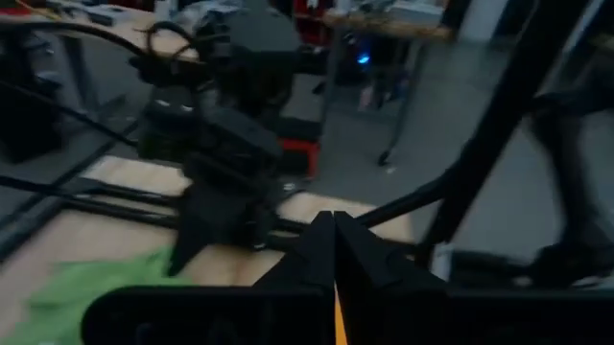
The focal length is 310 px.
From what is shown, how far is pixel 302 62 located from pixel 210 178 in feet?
0.428

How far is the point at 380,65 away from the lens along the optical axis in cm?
299.3

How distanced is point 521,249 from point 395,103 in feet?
6.131

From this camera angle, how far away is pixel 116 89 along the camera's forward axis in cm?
264.7

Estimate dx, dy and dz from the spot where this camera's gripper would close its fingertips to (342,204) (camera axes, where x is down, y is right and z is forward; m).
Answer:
(0.050, 0.071, 0.636)

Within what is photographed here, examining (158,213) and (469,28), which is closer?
(158,213)

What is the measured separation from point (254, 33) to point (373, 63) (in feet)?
9.747

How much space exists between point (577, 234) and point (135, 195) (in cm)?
84.4

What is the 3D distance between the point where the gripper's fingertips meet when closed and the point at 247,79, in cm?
20.7

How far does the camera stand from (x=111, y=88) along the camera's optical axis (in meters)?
2.639

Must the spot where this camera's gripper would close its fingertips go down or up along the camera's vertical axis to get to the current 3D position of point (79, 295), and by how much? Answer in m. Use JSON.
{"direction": "down", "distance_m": 0.162}

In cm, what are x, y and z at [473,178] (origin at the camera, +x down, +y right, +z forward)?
(0.4, 23.1, 43.5)

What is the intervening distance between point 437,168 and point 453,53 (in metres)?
3.925

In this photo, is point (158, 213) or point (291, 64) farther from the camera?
point (158, 213)

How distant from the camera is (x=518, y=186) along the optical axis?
2.451m

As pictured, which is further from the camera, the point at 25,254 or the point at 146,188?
the point at 146,188

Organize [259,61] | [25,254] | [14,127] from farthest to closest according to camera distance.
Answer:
[14,127]
[25,254]
[259,61]

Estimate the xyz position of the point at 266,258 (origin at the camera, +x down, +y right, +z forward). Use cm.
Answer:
(15.9, -8.3, 59.6)

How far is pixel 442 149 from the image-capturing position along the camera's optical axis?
8.829 ft

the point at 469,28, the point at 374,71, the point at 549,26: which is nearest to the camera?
the point at 549,26

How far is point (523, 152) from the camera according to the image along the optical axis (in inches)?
114.89

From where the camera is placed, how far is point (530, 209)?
2.228 m

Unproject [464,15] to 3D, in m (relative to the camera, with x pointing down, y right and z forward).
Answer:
(-2.514, 2.445, 4.832)

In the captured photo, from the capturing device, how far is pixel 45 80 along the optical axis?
86.34 inches

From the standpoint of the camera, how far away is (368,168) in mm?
2312

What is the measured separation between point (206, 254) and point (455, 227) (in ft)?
1.452

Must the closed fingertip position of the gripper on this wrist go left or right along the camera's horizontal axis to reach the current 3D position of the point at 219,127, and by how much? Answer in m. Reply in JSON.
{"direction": "left", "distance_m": 0.081}
